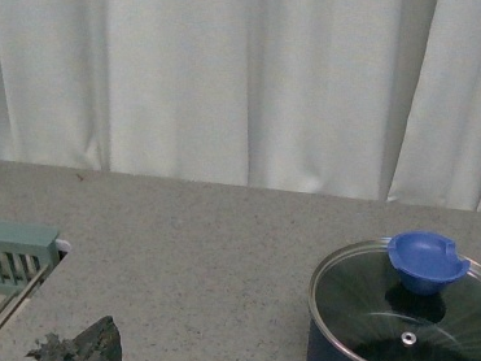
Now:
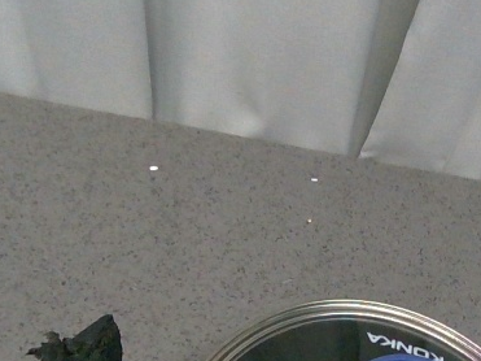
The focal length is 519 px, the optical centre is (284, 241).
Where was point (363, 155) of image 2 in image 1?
[389, 199]
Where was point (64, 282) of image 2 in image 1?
[216, 267]
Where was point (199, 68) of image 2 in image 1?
[280, 150]
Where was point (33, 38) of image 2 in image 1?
[178, 138]
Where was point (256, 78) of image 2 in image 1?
[317, 153]
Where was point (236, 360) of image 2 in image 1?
[336, 260]
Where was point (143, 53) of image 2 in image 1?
[246, 143]
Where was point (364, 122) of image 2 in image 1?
[388, 176]
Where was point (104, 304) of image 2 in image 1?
[242, 277]
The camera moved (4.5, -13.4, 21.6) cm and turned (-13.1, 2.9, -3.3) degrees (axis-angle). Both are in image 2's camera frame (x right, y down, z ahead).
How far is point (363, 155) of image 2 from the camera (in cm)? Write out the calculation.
In image 1: (389, 199)
Lens distortion: small
Without the rotation = (389, 199) rotated by (13.1, -2.9, 3.3) degrees = (372, 82)
Disparity in y = 82 - 155 = -73 px
Pixels from centre = 82 - 241 = -159 px
Depth = (focal length · move down - pixels from centre · move ahead) / disparity = (519 · (-13.4) - (-159) · 21.6) / (-73) = (-6954.6 - (-3434.4)) / (-73) = -3520.2 / (-73) = 48.2 cm
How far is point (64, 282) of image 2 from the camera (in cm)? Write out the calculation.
In image 1: (216, 267)
Lens distortion: small
Without the rotation = (216, 267) rotated by (13.1, -2.9, 3.3) degrees = (190, 142)
Disparity in y = 142 - 282 = -140 px
Pixels from centre = 142 - 241 = -99 px
Depth = (focal length · move down - pixels from centre · move ahead) / disparity = (519 · (-13.4) - (-99) · 21.6) / (-140) = (-6954.6 - (-2138.4)) / (-140) = -4816.2 / (-140) = 34.4 cm
